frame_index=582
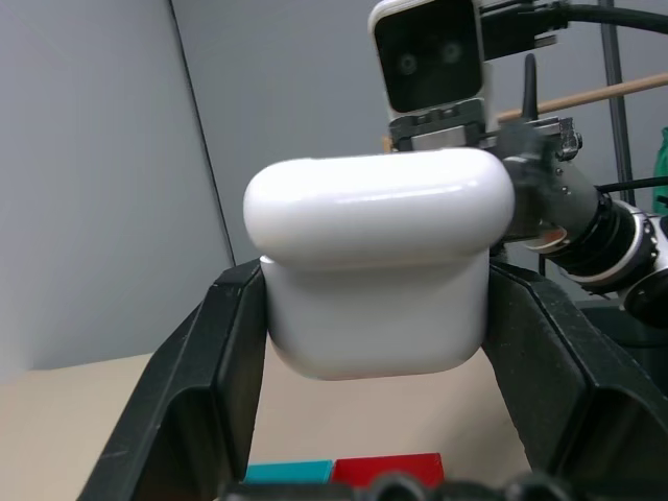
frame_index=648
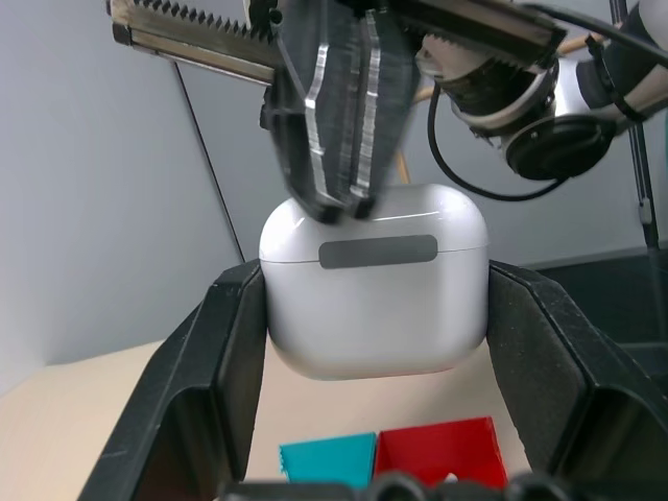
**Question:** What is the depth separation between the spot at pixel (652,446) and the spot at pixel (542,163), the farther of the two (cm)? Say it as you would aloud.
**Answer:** Twenty-three centimetres

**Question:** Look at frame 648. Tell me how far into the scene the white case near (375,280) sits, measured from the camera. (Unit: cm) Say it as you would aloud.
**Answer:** Nine centimetres

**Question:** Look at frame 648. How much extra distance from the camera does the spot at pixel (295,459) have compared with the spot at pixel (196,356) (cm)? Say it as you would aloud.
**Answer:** Twenty-one centimetres

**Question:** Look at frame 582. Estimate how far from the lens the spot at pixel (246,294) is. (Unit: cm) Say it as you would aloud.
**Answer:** Eight centimetres

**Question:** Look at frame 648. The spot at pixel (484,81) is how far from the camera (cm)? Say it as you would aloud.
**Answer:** Twenty-four centimetres

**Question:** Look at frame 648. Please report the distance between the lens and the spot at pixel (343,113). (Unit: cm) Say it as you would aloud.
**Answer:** Seven centimetres

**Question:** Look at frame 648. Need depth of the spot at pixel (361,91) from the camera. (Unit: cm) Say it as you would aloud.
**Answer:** Eight centimetres

